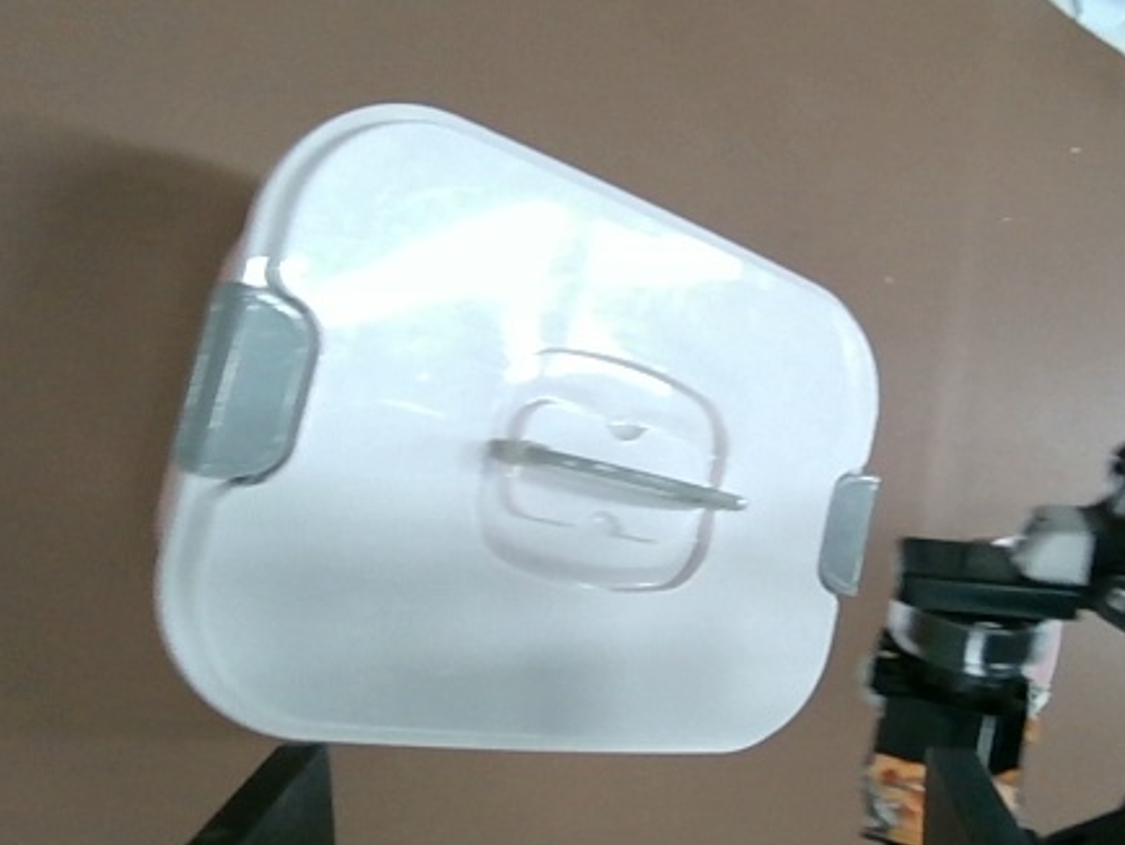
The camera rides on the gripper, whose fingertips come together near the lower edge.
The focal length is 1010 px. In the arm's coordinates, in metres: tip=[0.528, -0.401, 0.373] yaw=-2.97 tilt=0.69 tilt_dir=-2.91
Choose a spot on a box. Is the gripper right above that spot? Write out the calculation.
Box: pixel (423, 571)
Where the gripper would land: (238, 594)
Offset right in the picture ≈ 0.067 m
Offset up in the picture ≈ -0.002 m
Picture right, in the arm's axes = (cos(yaw), sin(yaw)) = (cos(-2.97), sin(-2.97)) = (-0.985, -0.171)
Picture up, in the arm's axes = (-sin(yaw), cos(yaw)) = (0.171, -0.985)
Move = offset right × picture right + offset up × picture up = 0.067 × (-0.985, -0.171) + (-0.002) × (0.171, -0.985) = (-0.066, -0.009) m
Target = tip + move = (0.528, -0.401) + (-0.066, -0.009) = (0.462, -0.410) m
Length of the move = √((-0.066)² + (-0.009)²) = 0.067 m
Lined up (within 0.02 m)? 0.067 ≥ 0.02, so no
